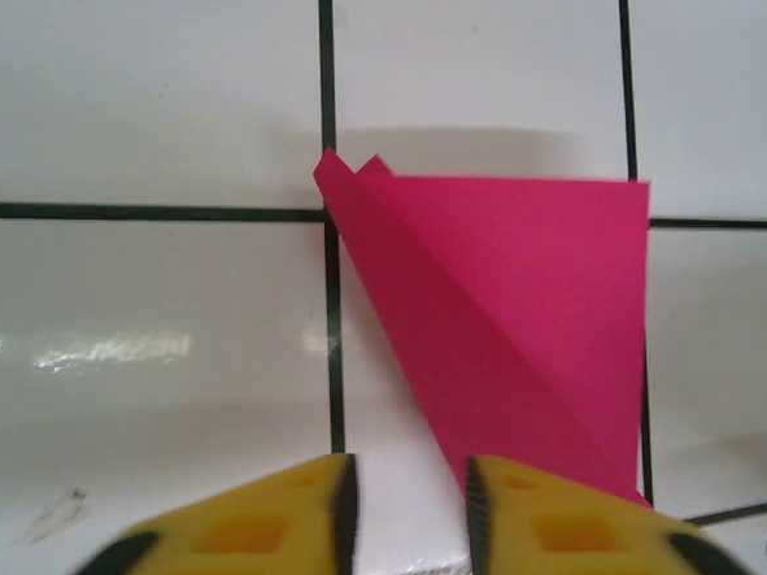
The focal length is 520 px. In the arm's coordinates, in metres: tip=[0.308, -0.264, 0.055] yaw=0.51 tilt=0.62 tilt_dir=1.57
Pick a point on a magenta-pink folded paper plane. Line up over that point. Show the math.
Magenta-pink folded paper plane: at (511, 314)
Where the gripper would land: (355, 430)
Gap right in the picture: about 0.037 m
Gap up in the picture: about 0.031 m
Picture right, in the arm's axes = (cos(yaw), sin(yaw)) = (cos(0.51), sin(0.51)) = (0.873, 0.488)
Picture up, in the arm's axes = (-sin(yaw), cos(yaw)) = (-0.488, 0.873)
Move = gap right * picture right + gap up * picture up = 0.037 * (0.873, 0.488) + 0.031 * (-0.488, 0.873) = (0.017, 0.045) m
Target = tip + move = (0.308, -0.264) + (0.017, 0.045) = (0.325, -0.219) m
Distance to move = sqrt(0.017^2 + 0.045^2) = 0.048 m
Lined up already (within 0.02 m)? 0.048 >= 0.02, so no
